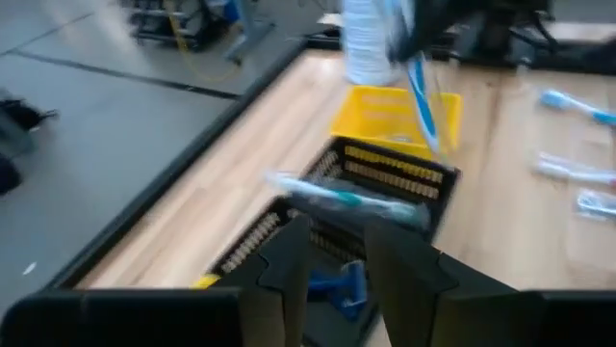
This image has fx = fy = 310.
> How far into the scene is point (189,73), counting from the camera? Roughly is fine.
Depth: 2.6 m.
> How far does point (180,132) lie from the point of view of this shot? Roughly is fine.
Roughly 2.0 m.
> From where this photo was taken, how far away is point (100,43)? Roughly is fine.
Point (100,43) sits about 3.3 m away.
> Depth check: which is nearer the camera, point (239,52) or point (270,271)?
Point (270,271), it seems.
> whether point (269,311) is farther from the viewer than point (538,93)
No.
